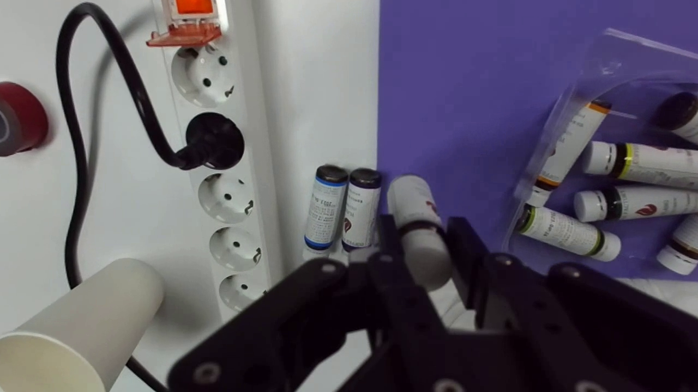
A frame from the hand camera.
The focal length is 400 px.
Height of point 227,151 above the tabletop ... 4.7 centimeters
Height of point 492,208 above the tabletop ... 0.0 centimeters
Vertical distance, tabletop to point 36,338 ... 9.8 centimeters
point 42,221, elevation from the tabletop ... 0.0 centimeters
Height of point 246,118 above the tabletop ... 3.9 centimeters
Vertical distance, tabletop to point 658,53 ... 6.4 centimeters
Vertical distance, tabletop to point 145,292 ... 2.5 centimeters
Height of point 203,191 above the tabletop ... 3.4 centimeters
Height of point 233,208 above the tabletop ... 2.4 centimeters
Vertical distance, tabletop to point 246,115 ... 3.8 centimeters
